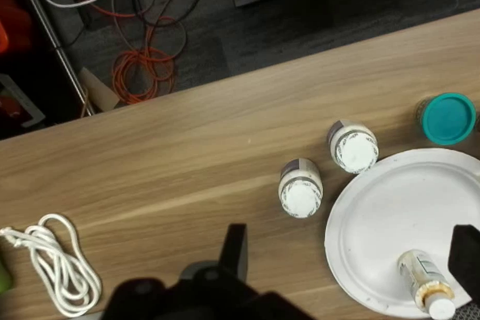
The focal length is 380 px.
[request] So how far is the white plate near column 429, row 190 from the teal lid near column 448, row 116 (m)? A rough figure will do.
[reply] 0.10m.
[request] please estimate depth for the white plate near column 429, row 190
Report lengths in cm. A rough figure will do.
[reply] 45cm.
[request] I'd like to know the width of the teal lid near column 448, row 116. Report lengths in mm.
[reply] 51mm.
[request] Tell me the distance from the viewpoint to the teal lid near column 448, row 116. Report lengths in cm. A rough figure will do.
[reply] 37cm.
